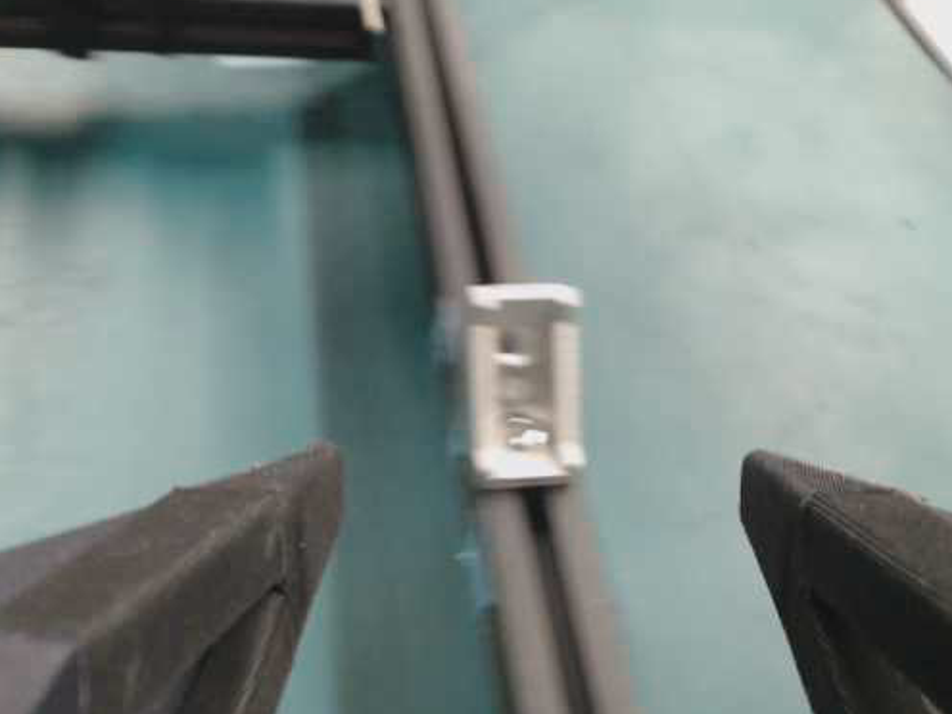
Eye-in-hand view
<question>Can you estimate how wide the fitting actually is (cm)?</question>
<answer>2.2cm</answer>
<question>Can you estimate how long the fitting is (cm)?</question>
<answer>3.8cm</answer>
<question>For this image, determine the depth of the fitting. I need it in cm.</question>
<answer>24.2cm</answer>
